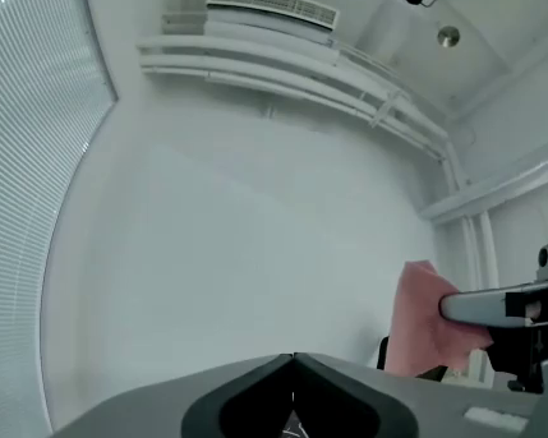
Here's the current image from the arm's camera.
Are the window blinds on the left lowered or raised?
The blinds are lowered, covering the window.
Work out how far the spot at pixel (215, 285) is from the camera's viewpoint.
107.4cm
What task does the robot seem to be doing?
It seems to be handling a cloth, perhaps to fold it or wipe with it.
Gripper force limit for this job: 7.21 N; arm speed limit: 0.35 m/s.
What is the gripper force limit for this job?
7.21 N
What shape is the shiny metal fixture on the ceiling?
Round
